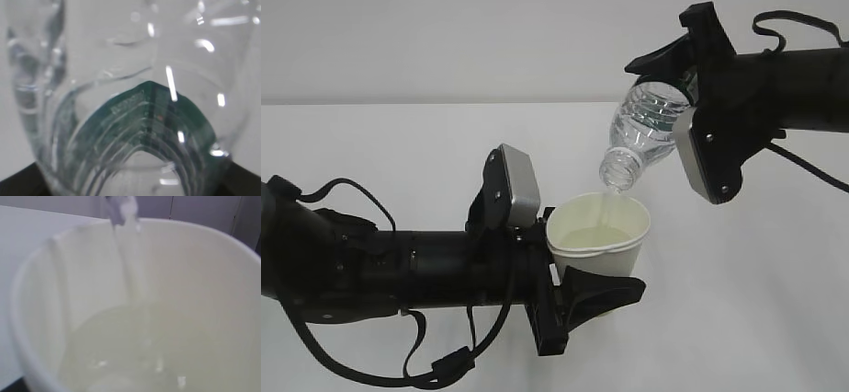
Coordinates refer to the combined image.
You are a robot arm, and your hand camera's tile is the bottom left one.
* **the surface at 231,226 distance from lens:** 55.2 inches.
* **3D dist the surface at 11,232 to the surface at 141,197:** 38.3 inches.
* **spatial distance the surface at 177,208 to the surface at 1,332:** 50.1 inches.
* **the surface at 11,232 vs the surface at 61,201 closest:** The surface at 11,232.
